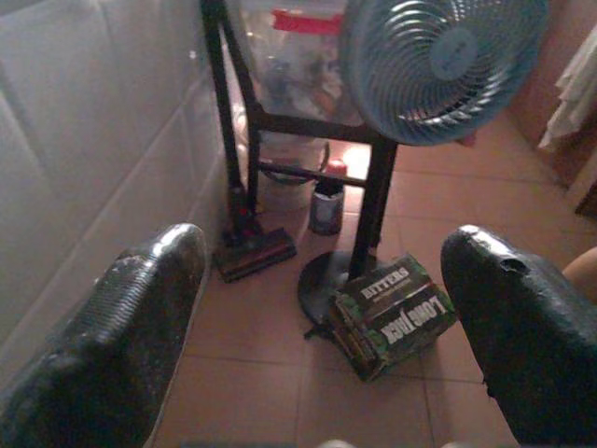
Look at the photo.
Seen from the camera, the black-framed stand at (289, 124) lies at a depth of 84.7 cm.
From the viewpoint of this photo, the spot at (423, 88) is 47.2 cm away.
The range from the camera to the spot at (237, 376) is 80.6 cm.
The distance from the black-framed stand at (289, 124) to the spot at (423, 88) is 41.8 cm.
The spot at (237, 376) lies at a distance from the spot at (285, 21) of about 70.6 cm.
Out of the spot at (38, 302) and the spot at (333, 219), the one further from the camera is the spot at (333, 219).
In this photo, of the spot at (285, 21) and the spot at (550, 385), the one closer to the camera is the spot at (550, 385).
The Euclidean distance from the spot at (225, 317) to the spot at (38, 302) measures 53.0 cm.
